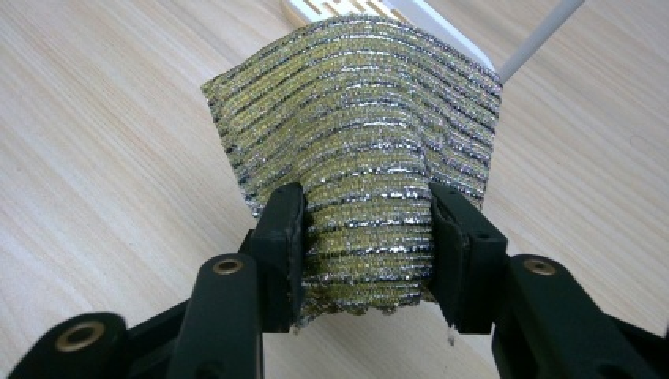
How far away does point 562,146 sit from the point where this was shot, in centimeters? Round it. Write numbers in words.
Twenty-three centimetres
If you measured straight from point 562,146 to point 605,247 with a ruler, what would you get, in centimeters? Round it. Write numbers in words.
Seven centimetres
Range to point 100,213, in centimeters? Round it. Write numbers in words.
Eighteen centimetres
